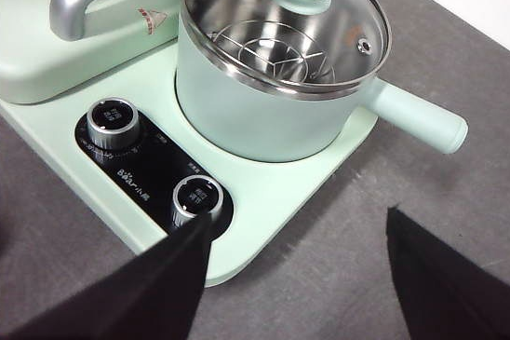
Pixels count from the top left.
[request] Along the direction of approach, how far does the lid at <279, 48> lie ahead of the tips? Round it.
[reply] Around 27 cm forward.
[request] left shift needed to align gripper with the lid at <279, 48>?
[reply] Yes.
